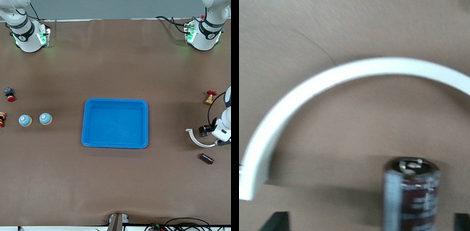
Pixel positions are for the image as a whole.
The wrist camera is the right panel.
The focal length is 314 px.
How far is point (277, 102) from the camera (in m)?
0.178
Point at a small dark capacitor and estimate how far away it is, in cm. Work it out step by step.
Pixel: (412, 206)
Endpoints: (383, 206), (437, 208)
Apparent size = sqrt((437 - 383)**2 + (208 - 206)**2) = 54 px
Real size ~ 2.9 cm
Depth = focal length * real size / apparent size = 314 * 2.9 / 54 = 16.9 cm
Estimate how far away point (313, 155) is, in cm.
18.5
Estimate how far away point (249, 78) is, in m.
0.176
